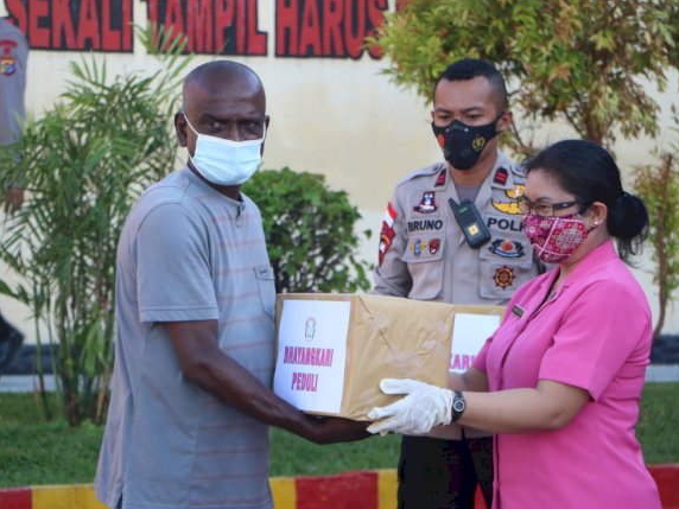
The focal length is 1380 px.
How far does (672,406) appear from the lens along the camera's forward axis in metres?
8.16

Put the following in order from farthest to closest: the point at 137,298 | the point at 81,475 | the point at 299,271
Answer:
the point at 299,271 → the point at 81,475 → the point at 137,298

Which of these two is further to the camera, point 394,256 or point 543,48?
point 543,48

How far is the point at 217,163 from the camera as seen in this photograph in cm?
339

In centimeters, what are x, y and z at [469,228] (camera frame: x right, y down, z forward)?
(41, -8, 436)

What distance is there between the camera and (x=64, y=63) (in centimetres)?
933

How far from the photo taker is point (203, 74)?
135 inches

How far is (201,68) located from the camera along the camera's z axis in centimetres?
346

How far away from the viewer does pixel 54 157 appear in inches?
281

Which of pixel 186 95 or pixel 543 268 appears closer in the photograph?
pixel 186 95

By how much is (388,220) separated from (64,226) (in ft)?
9.90

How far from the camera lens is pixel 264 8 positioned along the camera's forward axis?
377 inches

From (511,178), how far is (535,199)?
1.04m

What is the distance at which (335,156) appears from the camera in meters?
9.77

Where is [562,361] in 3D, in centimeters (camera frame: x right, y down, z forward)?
(52, 25, 321)

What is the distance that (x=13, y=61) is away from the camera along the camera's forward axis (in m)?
9.16

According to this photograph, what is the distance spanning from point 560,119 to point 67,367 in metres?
3.91

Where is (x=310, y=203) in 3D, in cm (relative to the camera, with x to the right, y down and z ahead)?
(-16, -28, 759)

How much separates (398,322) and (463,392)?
0.77 ft

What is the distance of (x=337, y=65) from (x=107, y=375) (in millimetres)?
3389

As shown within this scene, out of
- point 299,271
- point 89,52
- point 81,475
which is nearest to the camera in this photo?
point 81,475

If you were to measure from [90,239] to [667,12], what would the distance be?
321 centimetres

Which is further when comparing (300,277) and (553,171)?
(300,277)
